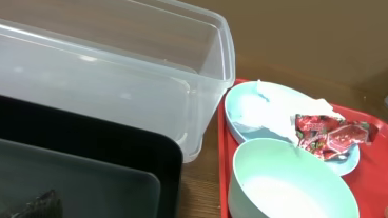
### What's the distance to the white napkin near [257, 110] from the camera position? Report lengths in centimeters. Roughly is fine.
42 cm

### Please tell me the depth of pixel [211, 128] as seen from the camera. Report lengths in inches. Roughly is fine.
16 in

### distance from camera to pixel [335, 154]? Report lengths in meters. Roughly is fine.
0.41 m

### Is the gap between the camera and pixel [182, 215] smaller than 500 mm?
yes

